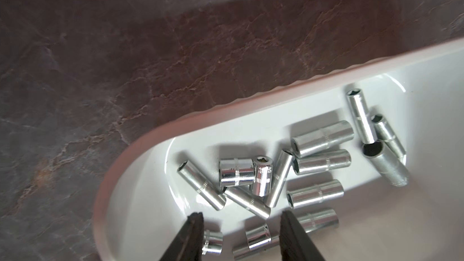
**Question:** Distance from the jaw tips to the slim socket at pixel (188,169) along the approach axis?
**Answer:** 4.7 cm

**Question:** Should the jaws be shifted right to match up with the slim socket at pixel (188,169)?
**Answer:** nope

